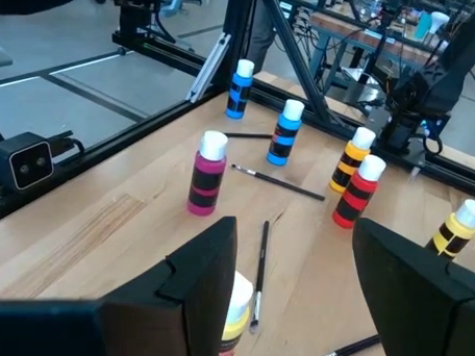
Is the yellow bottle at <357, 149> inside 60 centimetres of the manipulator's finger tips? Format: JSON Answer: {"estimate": true}
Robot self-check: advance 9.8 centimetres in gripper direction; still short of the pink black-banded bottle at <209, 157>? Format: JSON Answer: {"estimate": true}
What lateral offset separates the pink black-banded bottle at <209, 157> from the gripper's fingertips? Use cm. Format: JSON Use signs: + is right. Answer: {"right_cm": -7.1}
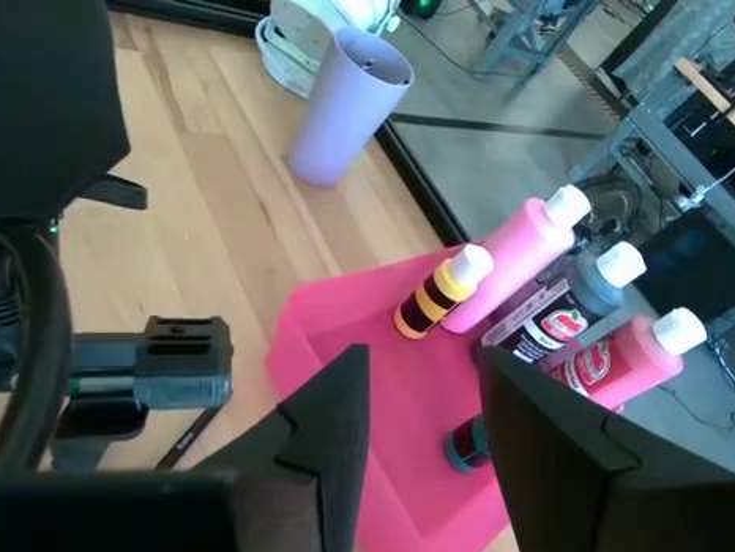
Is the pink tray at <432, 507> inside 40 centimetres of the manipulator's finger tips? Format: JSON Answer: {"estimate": true}
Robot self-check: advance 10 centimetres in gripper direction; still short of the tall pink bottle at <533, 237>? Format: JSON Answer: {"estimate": true}
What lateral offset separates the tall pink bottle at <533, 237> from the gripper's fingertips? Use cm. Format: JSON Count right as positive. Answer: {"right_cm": 10.4}
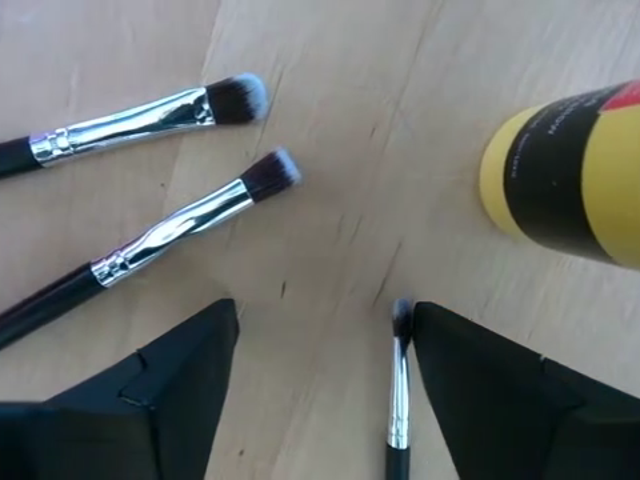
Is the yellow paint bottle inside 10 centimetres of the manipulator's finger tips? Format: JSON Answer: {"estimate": true}
